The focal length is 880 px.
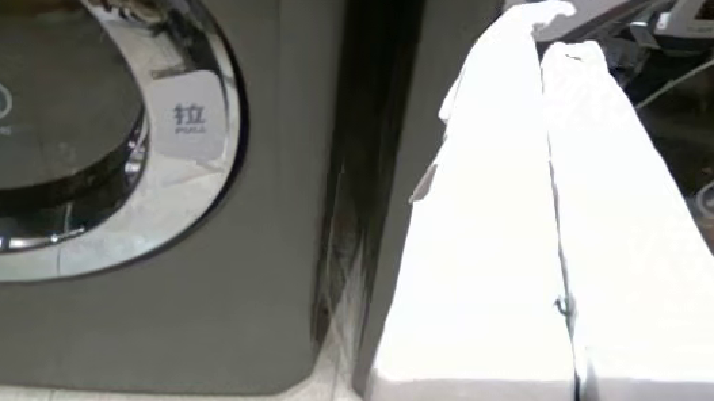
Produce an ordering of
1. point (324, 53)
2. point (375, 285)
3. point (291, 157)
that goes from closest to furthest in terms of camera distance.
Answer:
1. point (324, 53)
2. point (291, 157)
3. point (375, 285)

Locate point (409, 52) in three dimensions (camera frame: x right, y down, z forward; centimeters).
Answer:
(3.6, -11.0, 64.9)

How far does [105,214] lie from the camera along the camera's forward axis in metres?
0.808

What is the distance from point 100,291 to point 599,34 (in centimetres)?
61.0

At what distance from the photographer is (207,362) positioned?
1095 mm

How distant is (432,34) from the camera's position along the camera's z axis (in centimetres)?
60.7

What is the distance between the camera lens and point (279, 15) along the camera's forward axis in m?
0.598

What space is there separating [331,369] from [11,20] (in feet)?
2.348

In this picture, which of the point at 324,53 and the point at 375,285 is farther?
the point at 375,285

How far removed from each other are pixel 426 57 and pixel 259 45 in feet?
0.385

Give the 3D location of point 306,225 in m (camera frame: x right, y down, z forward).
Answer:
(-0.050, 0.022, 0.855)

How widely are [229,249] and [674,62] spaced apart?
1.538 feet

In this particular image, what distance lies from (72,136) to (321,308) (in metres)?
0.399

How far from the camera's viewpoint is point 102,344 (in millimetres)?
1059

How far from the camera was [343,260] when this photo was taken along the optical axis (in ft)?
3.382

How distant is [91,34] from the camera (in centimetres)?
62.6

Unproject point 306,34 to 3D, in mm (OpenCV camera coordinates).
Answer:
(-38, -118, 624)

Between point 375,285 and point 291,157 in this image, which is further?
point 375,285

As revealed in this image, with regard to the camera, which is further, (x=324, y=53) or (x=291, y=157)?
(x=291, y=157)

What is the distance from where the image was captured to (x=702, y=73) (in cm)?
58.0

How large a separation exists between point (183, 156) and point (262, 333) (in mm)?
353

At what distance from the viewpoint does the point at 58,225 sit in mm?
837

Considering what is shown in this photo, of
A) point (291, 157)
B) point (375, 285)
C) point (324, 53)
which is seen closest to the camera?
point (324, 53)
